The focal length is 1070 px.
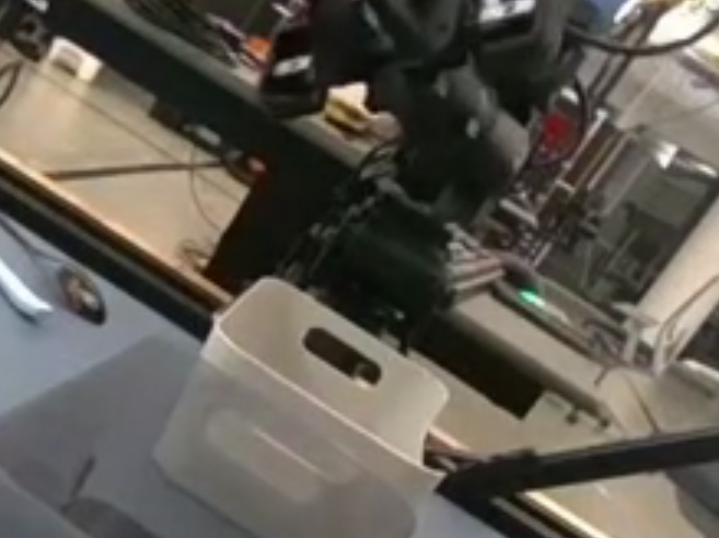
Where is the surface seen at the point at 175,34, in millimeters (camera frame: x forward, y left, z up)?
(1175, 203, 253)

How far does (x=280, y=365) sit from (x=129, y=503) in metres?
0.218

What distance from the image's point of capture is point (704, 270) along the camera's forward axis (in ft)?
12.612

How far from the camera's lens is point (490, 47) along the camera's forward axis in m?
0.609

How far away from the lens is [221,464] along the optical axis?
466 mm

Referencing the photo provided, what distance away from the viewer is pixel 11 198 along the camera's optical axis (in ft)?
2.541

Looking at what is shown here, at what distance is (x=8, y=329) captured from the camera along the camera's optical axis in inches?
22.80

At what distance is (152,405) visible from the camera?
1.511 ft

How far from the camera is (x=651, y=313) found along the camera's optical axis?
388.1 cm

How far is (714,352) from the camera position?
150.89 inches

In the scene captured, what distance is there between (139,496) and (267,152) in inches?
28.23

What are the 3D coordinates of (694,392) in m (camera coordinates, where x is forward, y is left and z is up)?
(3.742, -1.091, -0.422)

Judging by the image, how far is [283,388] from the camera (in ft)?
1.602

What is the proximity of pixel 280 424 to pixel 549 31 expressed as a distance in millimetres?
279

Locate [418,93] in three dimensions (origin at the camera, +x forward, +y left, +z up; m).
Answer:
(0.625, -0.029, 0.096)
